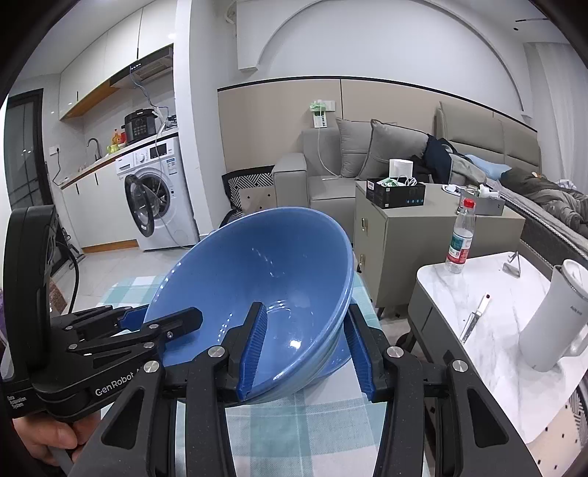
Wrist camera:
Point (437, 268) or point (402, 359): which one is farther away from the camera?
point (437, 268)
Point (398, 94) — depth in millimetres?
1466
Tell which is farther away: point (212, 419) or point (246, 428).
point (246, 428)
